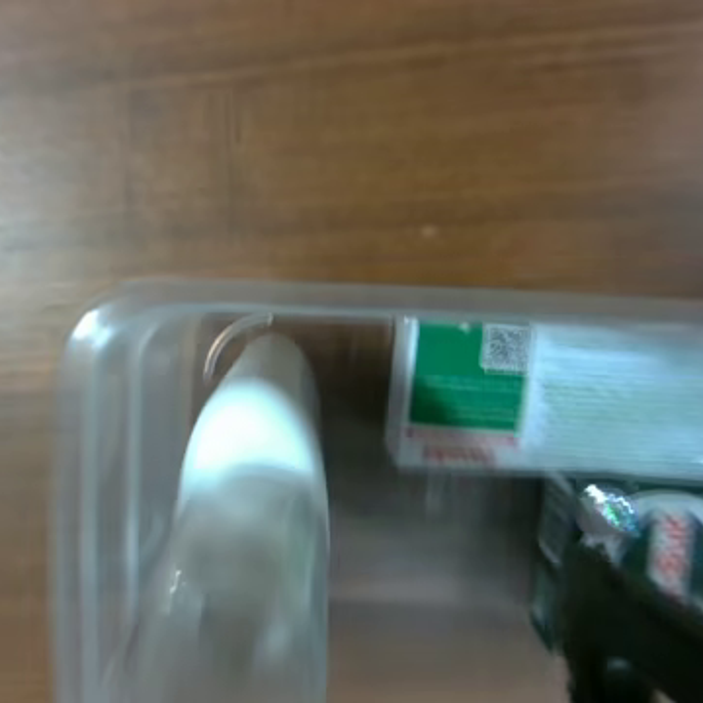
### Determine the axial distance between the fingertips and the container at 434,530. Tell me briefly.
Around 112 mm to go.

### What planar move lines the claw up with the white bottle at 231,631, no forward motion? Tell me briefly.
Shift it 4 mm left and 5 mm down.

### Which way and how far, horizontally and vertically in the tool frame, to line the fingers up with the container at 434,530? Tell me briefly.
It's 63 mm right and 91 mm down.

